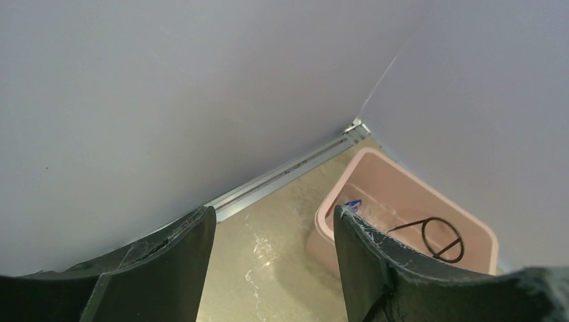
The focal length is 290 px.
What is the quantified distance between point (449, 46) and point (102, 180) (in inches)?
25.12

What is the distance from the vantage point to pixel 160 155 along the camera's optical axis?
38.9 centimetres

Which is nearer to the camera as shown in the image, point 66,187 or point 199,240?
point 199,240

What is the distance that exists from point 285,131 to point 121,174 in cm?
30.8

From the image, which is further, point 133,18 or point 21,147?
point 21,147

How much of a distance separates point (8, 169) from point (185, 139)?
0.18 meters

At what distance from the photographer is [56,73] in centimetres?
22.7

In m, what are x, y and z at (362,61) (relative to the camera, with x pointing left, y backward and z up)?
(-0.144, -0.562, 0.200)

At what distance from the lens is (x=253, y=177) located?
0.65 meters

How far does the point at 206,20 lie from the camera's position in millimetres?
276

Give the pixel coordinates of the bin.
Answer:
[322,215]

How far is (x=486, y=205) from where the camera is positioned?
63.4 centimetres

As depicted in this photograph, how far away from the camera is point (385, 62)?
642 mm

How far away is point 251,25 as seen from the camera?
317mm

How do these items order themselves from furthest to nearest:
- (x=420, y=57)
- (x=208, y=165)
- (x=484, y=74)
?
1. (x=420, y=57)
2. (x=484, y=74)
3. (x=208, y=165)

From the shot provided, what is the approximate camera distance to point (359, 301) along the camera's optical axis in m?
0.10

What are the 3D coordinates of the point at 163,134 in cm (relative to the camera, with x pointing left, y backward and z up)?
(15.8, -36.3, 3.7)

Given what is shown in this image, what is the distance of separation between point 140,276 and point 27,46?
224 millimetres
